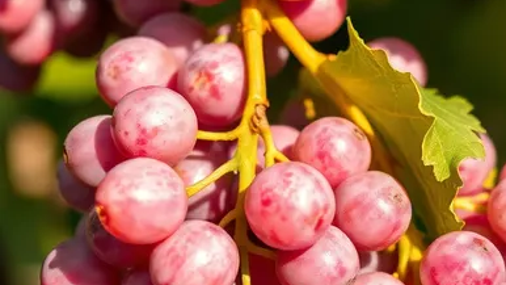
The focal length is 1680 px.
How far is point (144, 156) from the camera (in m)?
0.39
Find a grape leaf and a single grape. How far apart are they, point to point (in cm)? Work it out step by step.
Grape leaf: pixel (410, 129), depth: about 39.8 cm
Single grape: pixel (290, 205), depth: about 37.7 cm
Gap in the image plane: about 3.4 cm
Depth gap = 39.8 - 37.7 = 2.1 cm
Distance = sqrt(gap in the image plane^2 + depth gap^2) = sqrt(3.4^2 + 2.1^2) = 4.0 cm
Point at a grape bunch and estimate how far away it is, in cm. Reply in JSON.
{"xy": [315, 259], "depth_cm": 38.7}
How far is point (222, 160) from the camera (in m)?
0.42
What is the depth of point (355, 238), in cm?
39.6
